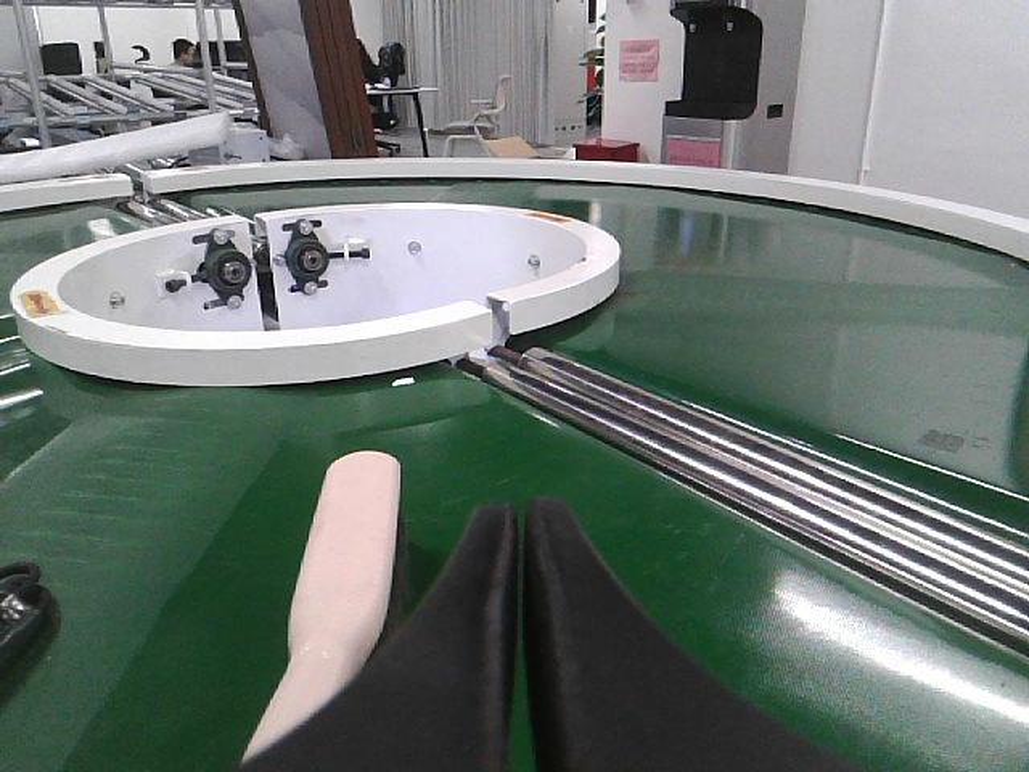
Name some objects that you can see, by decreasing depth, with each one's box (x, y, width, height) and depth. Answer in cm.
1. black plastic part: [285, 232, 45, 59], 111.4 cm
2. black plastic part: [204, 244, 48, 54], 103.8 cm
3. metal rod: [482, 357, 547, 296], 38.1 cm
4. black plastic part: [0, 563, 53, 108], 36.4 cm

